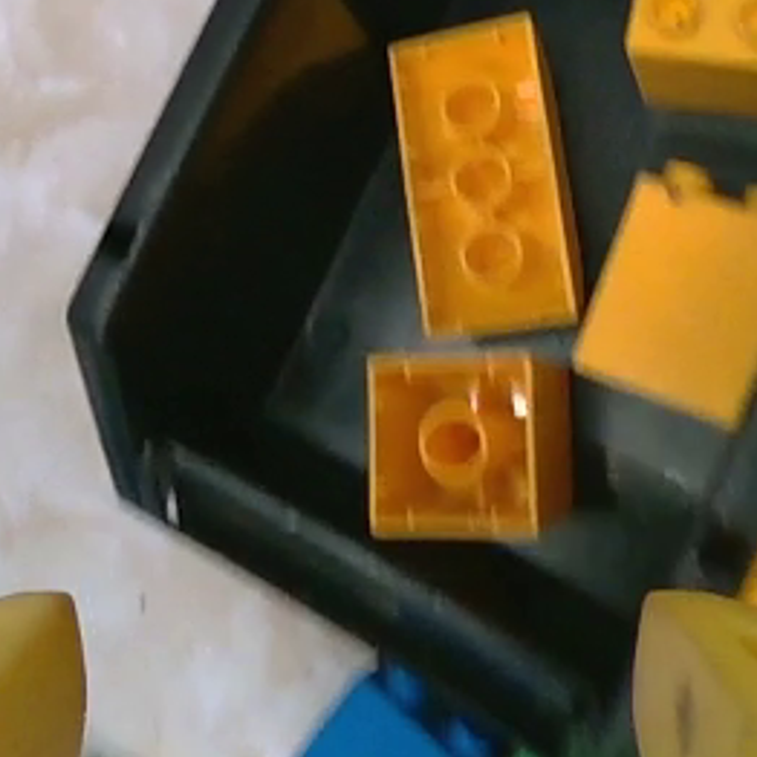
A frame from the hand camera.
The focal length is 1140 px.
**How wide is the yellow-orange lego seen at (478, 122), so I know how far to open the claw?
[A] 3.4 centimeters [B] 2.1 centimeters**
A

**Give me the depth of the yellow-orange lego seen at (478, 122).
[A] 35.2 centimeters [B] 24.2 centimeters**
B

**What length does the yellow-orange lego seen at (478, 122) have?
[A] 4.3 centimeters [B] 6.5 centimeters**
B

